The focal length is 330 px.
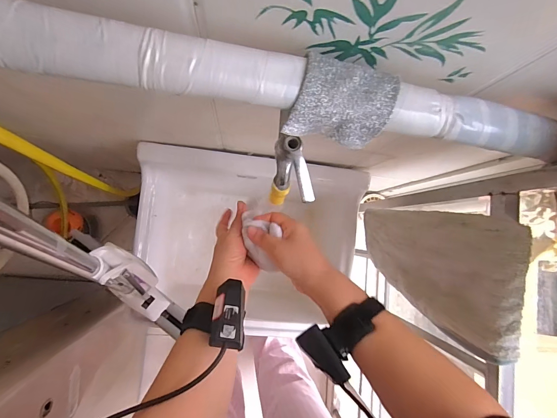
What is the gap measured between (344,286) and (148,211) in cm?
55.7

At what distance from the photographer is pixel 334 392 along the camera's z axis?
1.077 metres

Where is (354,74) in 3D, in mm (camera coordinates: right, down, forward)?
(65, -115, 279)

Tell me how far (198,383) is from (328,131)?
0.893 feet

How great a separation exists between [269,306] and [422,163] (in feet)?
2.992

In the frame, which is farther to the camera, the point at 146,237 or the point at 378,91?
the point at 146,237

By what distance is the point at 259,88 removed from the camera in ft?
0.850

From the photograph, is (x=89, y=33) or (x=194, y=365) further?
(x=194, y=365)

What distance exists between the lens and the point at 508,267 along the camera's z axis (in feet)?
1.408

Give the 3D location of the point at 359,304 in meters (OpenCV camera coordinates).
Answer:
(0.091, 0.107, 0.366)

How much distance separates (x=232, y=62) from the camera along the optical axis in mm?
248

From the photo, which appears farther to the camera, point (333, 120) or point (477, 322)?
point (477, 322)

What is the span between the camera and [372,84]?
28.3cm

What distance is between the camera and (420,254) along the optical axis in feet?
1.956

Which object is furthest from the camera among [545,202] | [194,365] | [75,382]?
[75,382]

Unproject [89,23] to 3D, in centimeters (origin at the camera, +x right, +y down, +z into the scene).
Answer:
(-13.0, -12.8, 22.4)

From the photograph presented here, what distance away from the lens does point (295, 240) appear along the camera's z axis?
416 millimetres

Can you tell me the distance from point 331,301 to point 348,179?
461 mm

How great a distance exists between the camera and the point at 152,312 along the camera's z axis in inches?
25.02

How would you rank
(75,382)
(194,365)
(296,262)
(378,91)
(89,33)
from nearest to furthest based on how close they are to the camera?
(89,33) < (378,91) < (194,365) < (296,262) < (75,382)

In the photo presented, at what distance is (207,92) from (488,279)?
1.435 ft

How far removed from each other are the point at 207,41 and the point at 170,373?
0.305m

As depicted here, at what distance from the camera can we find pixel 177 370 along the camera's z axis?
0.326m
